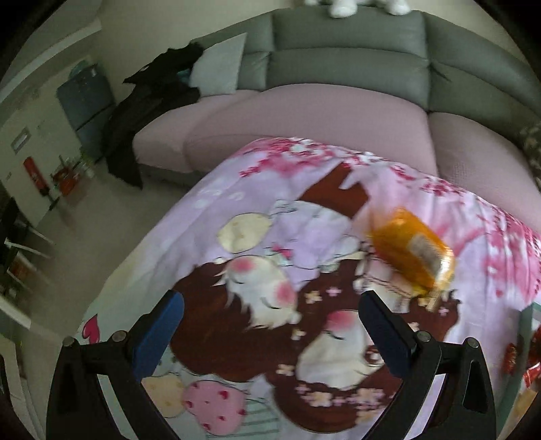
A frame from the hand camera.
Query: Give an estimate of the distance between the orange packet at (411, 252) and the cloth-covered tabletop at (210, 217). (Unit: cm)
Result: 25.1cm
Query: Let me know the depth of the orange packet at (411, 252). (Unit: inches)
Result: 6.3in
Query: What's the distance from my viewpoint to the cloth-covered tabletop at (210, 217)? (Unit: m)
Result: 0.282m
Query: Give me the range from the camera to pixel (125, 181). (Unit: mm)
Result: 1067mm
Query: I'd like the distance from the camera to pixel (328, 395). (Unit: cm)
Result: 13.3cm
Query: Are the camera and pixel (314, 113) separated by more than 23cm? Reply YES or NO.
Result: YES
